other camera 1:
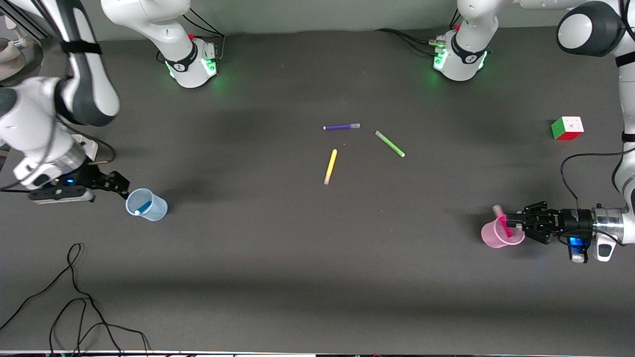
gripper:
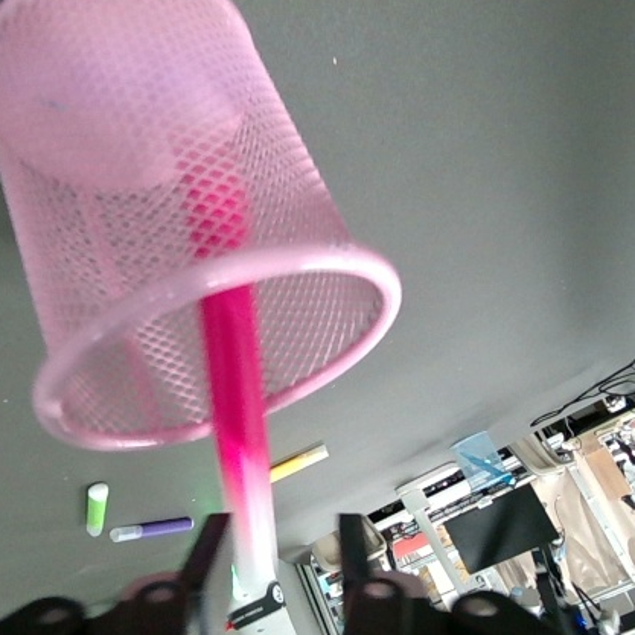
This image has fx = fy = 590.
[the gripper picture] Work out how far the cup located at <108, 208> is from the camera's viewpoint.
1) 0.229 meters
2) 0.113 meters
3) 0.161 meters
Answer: 2
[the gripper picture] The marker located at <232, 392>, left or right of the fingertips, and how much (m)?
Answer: left: 0.010 meters
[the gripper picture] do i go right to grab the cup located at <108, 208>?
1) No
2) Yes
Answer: 1
